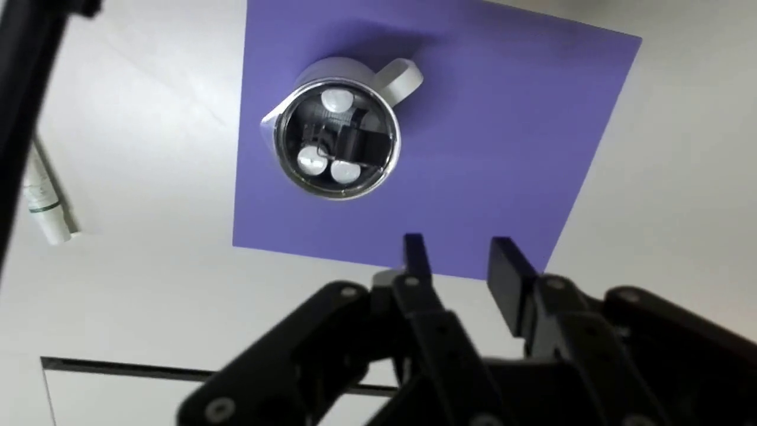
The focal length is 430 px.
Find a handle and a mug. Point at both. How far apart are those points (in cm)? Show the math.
Handle: pixel (398, 78), depth ≈ 29.1 cm
Mug: pixel (329, 129), depth ≈ 30.5 cm
Offset in the image plane ≈ 5.7 cm
Depth offset = 30.5 - 29.1 = 1.4 cm
Straight-line distance = √(offset in the image plane² + depth offset²) = √(5.7² + 1.4²) = 5.9 cm
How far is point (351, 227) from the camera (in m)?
0.431
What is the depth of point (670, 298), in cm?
50.2
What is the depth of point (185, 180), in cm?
39.9
